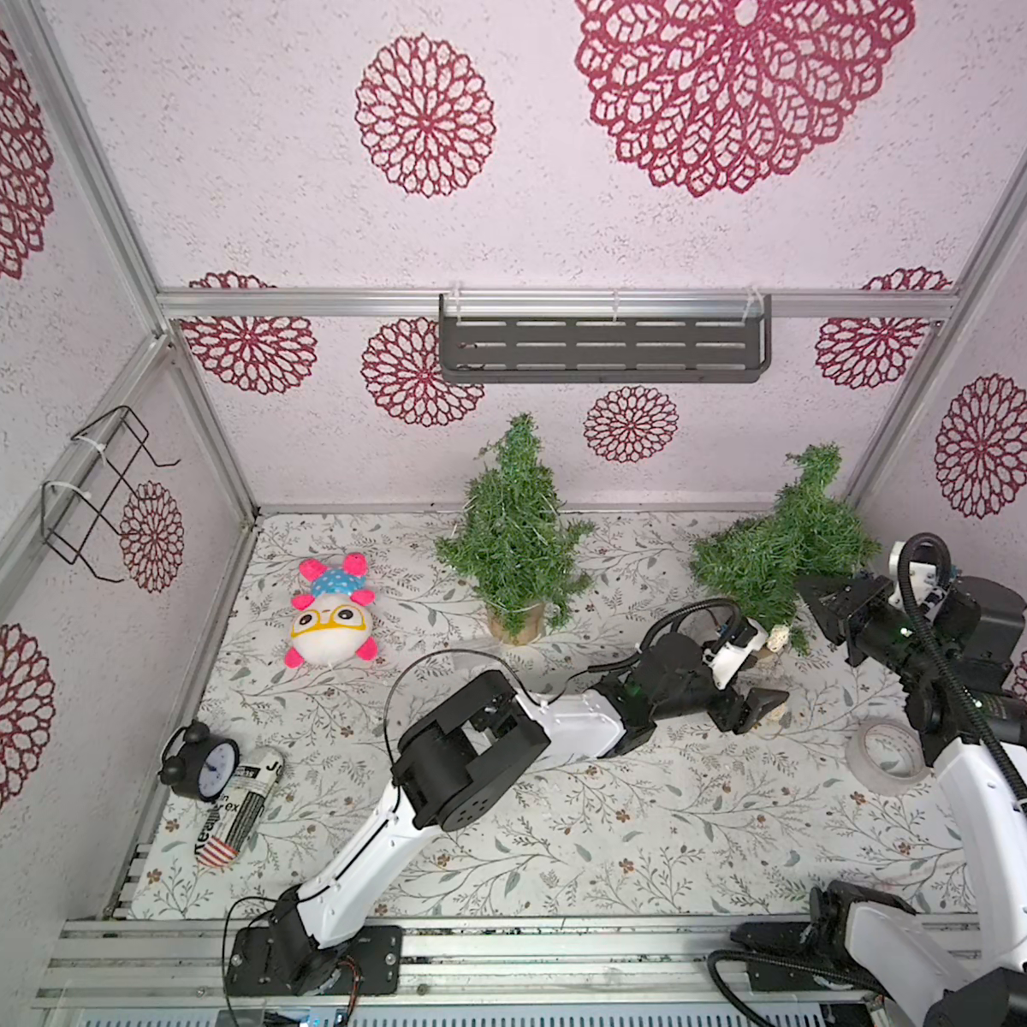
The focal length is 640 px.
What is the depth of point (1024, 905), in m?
0.426
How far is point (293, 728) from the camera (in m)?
0.951
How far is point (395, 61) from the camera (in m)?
0.736
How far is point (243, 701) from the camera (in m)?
0.973
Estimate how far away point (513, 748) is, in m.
0.567
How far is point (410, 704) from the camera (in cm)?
97.3
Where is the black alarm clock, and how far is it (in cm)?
(185, 750), 84.4 cm
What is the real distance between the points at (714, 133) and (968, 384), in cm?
54.0
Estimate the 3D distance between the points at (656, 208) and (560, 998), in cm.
100.3
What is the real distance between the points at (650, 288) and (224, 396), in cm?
72.2
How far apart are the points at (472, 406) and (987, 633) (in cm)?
81.5
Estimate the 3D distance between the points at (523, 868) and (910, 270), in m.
1.007
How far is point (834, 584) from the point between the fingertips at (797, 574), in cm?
4.5
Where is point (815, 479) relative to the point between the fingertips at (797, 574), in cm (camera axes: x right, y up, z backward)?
3.1, 11.5, -2.1
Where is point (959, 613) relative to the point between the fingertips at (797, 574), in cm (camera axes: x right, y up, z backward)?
6.9, -3.3, 17.9
